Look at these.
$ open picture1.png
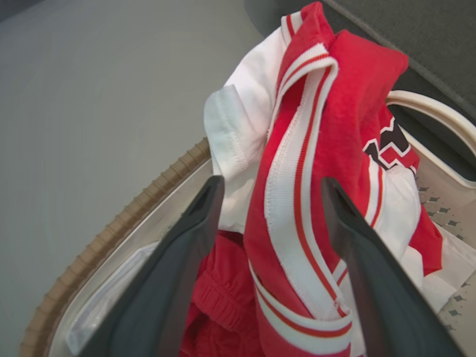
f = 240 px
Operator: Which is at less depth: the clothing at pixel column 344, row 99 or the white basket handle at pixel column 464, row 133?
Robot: The clothing
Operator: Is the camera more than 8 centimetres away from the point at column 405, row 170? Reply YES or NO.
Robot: YES
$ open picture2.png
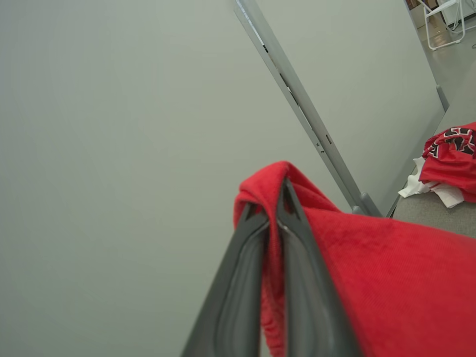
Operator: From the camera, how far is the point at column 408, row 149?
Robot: 99.8 centimetres
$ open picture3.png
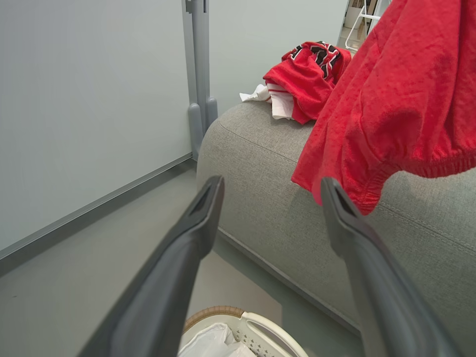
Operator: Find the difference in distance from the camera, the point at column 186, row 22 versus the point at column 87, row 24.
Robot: 14.4 centimetres
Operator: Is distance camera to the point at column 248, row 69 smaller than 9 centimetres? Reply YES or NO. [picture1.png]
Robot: NO
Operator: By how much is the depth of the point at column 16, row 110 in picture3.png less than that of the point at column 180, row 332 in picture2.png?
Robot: 9.5 centimetres
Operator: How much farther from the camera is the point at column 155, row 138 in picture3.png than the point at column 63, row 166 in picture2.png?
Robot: 23.5 centimetres
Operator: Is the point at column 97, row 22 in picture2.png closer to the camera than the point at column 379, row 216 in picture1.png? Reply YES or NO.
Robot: NO
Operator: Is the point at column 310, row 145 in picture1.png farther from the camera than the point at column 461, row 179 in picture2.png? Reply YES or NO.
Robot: NO
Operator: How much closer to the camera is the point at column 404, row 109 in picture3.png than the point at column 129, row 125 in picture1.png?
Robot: 17.5 centimetres
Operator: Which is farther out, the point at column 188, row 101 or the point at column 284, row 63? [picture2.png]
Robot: The point at column 284, row 63
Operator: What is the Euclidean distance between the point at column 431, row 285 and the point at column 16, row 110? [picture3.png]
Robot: 67.5 centimetres
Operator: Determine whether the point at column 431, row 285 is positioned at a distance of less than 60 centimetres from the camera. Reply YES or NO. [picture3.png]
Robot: YES
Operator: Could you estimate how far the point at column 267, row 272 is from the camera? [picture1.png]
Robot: 11.9 centimetres
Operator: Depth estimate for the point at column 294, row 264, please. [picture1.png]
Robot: 11.4 centimetres
